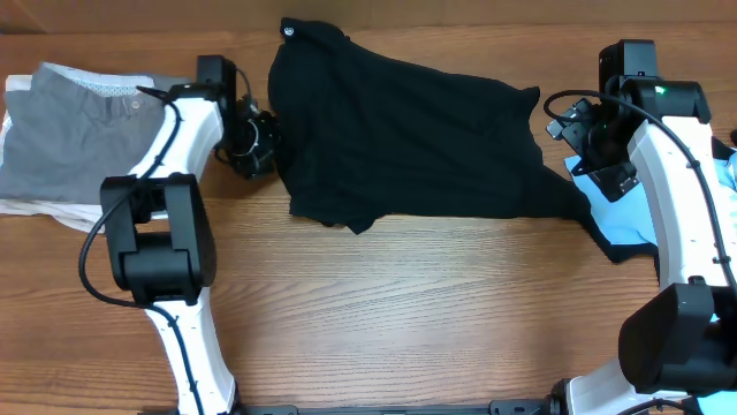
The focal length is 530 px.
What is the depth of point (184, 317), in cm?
57.4
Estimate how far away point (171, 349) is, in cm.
60.1
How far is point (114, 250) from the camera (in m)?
0.53
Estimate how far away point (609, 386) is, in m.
0.58
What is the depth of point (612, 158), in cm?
66.3
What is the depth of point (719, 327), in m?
0.47
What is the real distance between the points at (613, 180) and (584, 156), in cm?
4.9
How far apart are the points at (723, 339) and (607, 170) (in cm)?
29.6
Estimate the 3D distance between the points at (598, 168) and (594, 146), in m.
0.05
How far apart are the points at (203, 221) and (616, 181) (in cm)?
53.0
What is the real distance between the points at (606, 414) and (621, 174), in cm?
30.5
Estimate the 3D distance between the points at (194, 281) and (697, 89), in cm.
55.3
